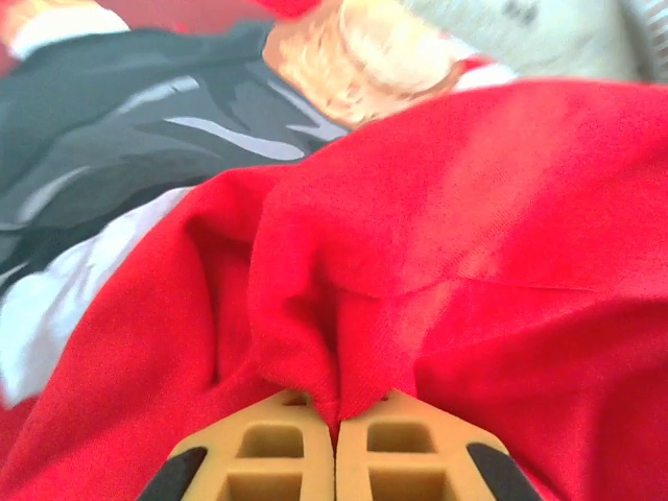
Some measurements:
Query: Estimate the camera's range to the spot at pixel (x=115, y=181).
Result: around 4.6 in
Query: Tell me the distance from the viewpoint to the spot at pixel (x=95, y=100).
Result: around 4.6 in
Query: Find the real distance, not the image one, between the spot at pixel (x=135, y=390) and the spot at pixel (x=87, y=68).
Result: around 3.7 in
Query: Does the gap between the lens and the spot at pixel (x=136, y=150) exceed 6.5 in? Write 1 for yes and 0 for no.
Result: 0
